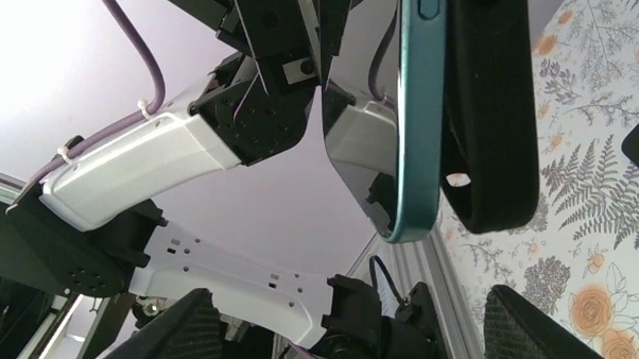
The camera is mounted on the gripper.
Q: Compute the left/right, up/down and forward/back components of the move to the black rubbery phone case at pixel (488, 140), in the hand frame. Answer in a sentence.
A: Go 2.0cm right, 4.3cm up and 0.6cm back.
